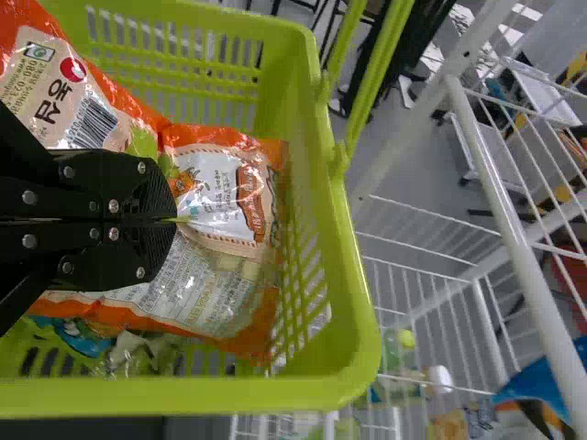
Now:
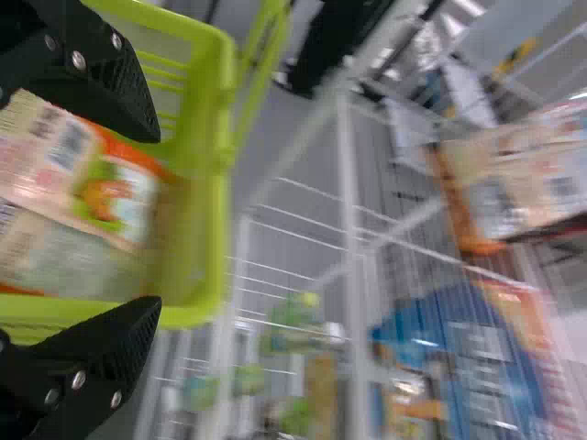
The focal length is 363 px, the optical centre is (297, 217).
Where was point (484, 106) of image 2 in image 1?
[568, 104]
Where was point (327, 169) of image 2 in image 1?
[395, 192]
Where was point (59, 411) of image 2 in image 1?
on the gripper
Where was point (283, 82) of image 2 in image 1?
[337, 108]
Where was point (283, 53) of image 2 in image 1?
[336, 81]
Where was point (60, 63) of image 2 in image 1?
on the gripper
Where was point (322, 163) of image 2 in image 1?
[388, 186]
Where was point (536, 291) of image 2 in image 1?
out of view
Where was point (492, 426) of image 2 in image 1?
out of view
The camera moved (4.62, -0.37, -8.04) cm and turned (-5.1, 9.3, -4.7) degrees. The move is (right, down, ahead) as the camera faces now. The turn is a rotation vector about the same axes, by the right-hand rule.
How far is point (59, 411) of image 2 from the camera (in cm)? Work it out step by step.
Match in image 1: it moves with the camera, so can't triangulate
Estimated depth: about 10.0 cm
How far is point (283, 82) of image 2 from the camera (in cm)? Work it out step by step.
Match in image 1: (337, 108)
Lens distortion: small
Without the rotation = (337, 108) rotated by (5.1, -9.3, 4.7) degrees = (289, 74)
Disparity in y = 74 - 82 = -8 px, too small to triangulate
Estimated depth: about 206.3 cm
